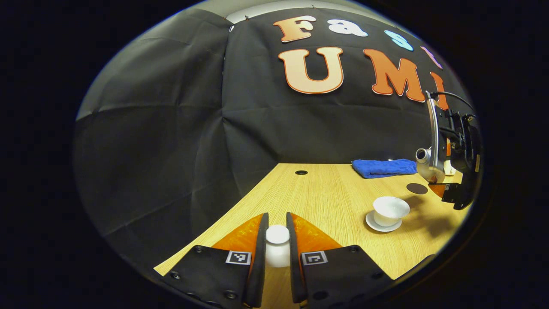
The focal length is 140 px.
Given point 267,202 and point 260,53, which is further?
point 260,53

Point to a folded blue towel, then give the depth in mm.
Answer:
[383,167], 439 mm

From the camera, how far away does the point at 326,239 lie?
83 millimetres

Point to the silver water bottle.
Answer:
(429, 165)

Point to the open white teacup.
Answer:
[390,209]

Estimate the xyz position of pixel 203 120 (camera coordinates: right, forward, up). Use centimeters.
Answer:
(-30.4, 50.4, 17.6)

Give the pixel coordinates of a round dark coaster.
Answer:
(416, 188)

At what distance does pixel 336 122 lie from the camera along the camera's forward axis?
1.913 feet

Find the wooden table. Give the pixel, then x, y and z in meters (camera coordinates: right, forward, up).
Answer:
[326,198], at (0.150, 0.367, -0.137)

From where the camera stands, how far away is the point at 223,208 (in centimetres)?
62.3

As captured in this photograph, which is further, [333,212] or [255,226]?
[333,212]

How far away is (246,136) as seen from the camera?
27.08 inches

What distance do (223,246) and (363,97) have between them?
0.735 meters

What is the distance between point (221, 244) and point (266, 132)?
641 mm

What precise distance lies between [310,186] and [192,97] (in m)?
0.595

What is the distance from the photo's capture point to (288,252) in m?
0.078

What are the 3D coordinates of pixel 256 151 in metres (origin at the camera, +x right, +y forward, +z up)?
(-0.099, 0.713, 0.032)

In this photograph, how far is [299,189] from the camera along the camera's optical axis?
44.0 cm

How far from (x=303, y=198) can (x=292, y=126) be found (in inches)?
15.79

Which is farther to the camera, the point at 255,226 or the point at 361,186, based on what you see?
the point at 361,186

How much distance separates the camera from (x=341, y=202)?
330 millimetres

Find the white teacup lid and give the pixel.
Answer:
[277,249]

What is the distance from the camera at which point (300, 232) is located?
9.9 centimetres
